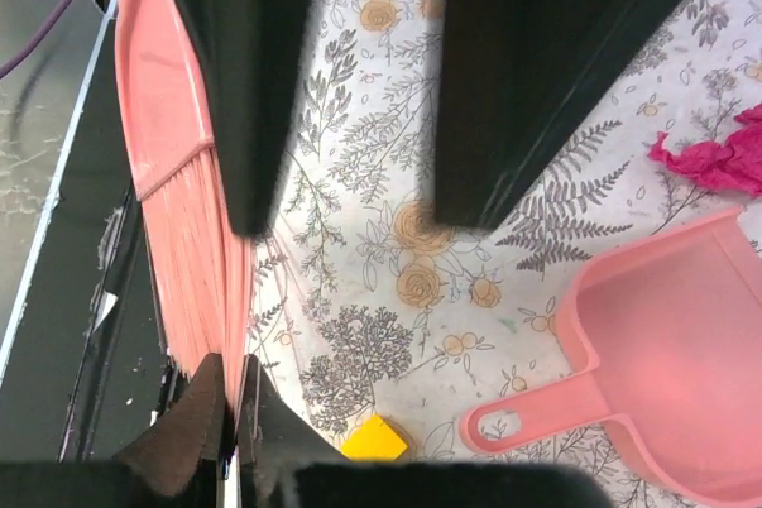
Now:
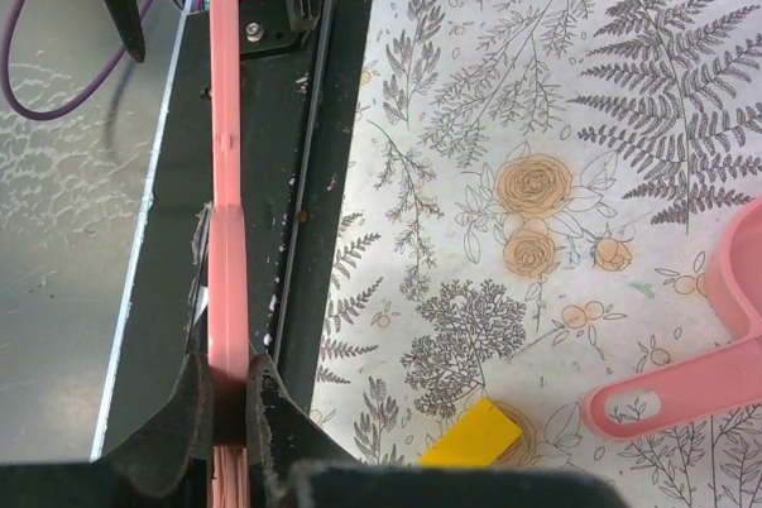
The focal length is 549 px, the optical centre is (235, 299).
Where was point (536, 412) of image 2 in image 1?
[417, 430]
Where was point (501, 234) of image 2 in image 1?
[395, 266]
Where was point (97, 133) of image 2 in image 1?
[2, 122]
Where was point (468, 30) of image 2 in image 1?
[376, 81]
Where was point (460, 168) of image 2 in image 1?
[363, 203]
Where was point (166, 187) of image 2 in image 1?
[73, 188]
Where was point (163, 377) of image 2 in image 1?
[56, 383]
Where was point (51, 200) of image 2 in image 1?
out of view
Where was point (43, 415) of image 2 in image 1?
out of view
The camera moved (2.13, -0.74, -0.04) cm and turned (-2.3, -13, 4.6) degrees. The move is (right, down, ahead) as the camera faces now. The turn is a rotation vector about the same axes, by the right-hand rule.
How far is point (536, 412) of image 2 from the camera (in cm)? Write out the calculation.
In image 1: (417, 430)
Lens distortion: small
With the camera's turn undone = (417, 430) rotated by (2.3, 13, -4.6) degrees = (577, 398)
Shift in x = 577 - 536 = 41 px
Pixels from centre = 577 - 235 = 342 px
Depth = (focal length * move right - pixels from centre * move ahead) / shift = (549 * 2.13 - 342 * (-0.04)) / 41 = (1169.37 - (-13.68)) / 41 = 1183.05 / 41 = 28.9 cm
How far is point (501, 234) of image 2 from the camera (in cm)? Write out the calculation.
In image 1: (395, 266)
Lens distortion: small
With the camera's turn undone = (395, 266) rotated by (2.3, 13, -4.6) degrees = (539, 220)
Shift in x = 539 - 501 = 38 px
Pixels from centre = 539 - 235 = 304 px
Depth = (focal length * move right - pixels from centre * move ahead) / shift = (549 * 2.13 - 304 * (-0.04)) / 38 = (1169.37 - (-12.16)) / 38 = 1181.53 / 38 = 31.1 cm
